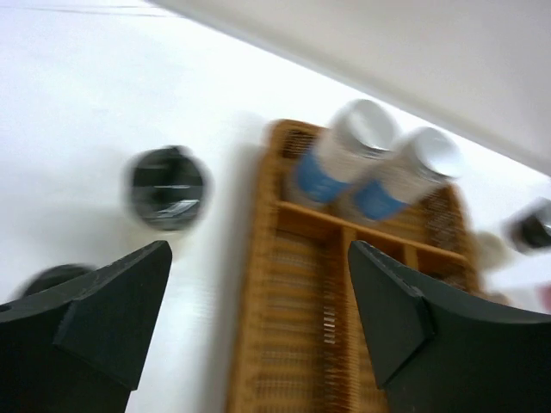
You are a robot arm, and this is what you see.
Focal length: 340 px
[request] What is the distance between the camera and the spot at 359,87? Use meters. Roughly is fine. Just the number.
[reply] 0.60
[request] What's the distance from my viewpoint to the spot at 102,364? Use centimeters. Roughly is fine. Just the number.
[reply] 9
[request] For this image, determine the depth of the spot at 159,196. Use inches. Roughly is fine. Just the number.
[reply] 10
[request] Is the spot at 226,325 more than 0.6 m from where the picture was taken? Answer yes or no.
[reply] No.
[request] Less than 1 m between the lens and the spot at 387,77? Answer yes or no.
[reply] Yes.
